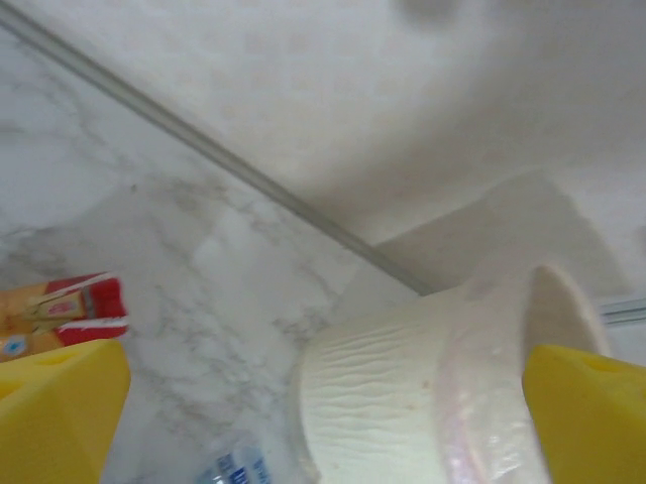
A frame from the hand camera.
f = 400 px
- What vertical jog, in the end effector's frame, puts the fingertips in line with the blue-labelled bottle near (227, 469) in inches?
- Down: 12 inches
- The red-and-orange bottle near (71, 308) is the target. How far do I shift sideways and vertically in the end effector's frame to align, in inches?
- Left: 8 inches, then down: 5 inches
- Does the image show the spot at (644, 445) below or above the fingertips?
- Below
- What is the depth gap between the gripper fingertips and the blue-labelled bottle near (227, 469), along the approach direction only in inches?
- 6 inches
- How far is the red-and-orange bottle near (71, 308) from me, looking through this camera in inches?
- 12 inches
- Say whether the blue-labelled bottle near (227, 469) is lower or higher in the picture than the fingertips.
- Lower
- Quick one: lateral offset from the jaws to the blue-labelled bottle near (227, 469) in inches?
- Left: 4 inches
